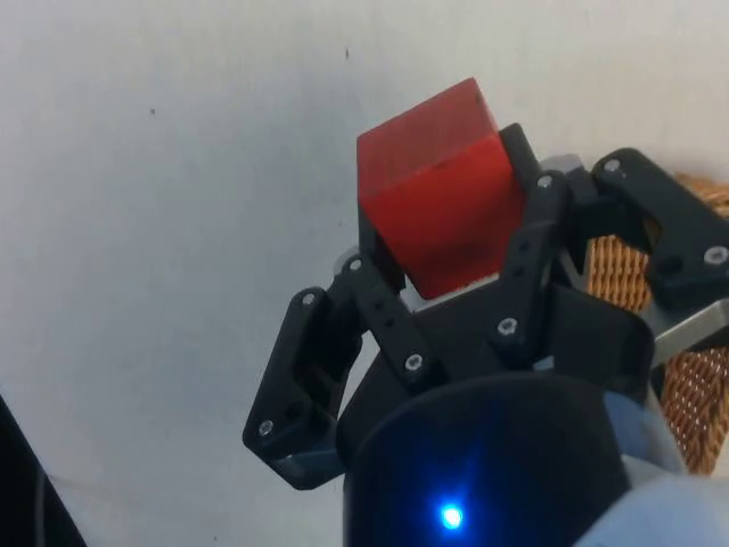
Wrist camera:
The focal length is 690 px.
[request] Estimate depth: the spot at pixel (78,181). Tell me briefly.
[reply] It's about 42 cm away.
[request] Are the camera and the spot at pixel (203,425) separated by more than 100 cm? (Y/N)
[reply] N
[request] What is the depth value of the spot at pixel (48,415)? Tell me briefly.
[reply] It's 53 cm away.
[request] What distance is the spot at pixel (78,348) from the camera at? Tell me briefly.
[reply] The spot at pixel (78,348) sits about 49 cm away.
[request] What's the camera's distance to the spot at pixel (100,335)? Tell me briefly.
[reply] Close to 49 cm.
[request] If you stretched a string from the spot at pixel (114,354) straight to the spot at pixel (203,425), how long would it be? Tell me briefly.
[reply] ~9 cm
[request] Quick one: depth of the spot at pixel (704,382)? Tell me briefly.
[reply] I'd say 46 cm.
